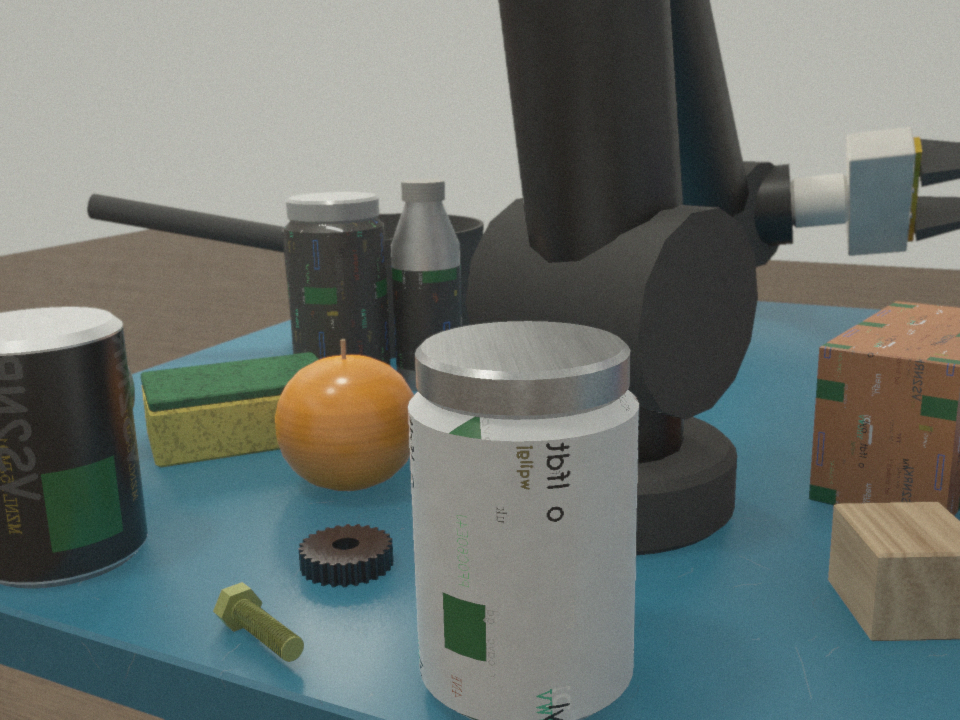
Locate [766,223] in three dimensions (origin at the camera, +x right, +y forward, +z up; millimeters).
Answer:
(253, 876, 120)

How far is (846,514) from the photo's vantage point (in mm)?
398

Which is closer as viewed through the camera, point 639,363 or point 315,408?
point 639,363

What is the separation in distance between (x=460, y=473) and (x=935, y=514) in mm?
211

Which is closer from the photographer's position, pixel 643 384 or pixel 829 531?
pixel 643 384

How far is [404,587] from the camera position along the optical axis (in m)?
0.423

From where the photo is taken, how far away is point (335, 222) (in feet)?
2.123

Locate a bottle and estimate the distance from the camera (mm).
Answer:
(423, 272), 675 mm

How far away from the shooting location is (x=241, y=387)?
0.578 meters

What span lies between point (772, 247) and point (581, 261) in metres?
0.529

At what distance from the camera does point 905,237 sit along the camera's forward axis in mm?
896

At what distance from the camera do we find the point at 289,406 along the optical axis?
1.648ft

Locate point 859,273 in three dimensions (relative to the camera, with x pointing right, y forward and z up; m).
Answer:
(1.721, 4.504, 0.392)

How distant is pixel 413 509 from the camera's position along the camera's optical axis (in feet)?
1.090

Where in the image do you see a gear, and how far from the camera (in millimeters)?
(346, 555), 430 millimeters

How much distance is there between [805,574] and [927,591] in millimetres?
65

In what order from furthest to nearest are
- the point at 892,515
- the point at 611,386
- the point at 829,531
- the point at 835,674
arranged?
the point at 829,531 → the point at 892,515 → the point at 835,674 → the point at 611,386

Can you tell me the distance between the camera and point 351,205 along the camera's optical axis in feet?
2.123

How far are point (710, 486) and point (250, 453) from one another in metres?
0.274
